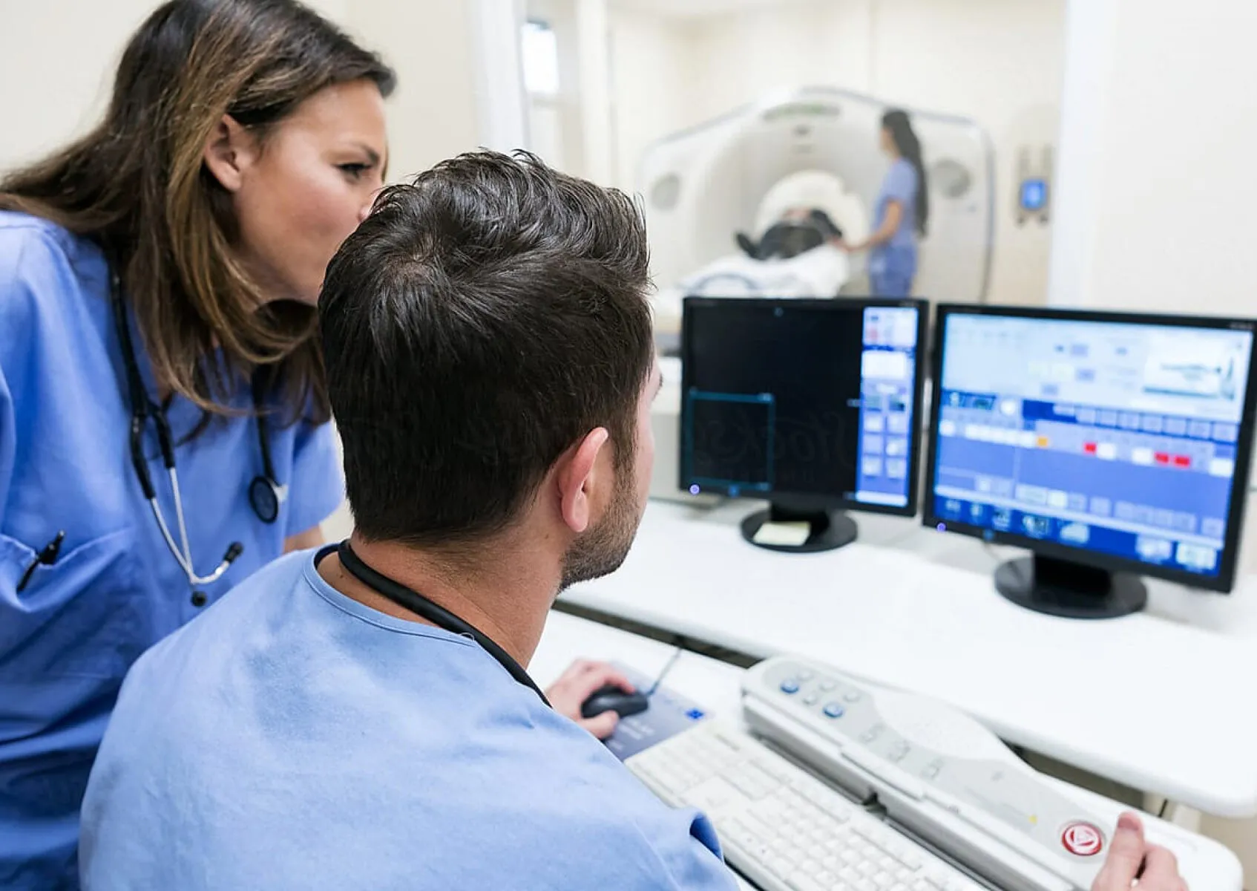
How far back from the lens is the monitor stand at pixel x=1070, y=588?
The monitor stand at pixel x=1070, y=588 sits about 153.8 centimetres away.

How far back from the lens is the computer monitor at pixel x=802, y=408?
The computer monitor at pixel x=802, y=408 sits about 171.3 centimetres away.

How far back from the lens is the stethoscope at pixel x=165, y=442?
The stethoscope at pixel x=165, y=442 sits about 132.1 centimetres away.

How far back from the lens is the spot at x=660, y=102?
The spot at x=660, y=102 sits about 250.2 centimetres away.

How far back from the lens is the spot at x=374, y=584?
The spot at x=374, y=584 sits about 96.8 centimetres away.

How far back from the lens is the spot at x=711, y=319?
The spot at x=711, y=319 sits about 175.9 centimetres away.

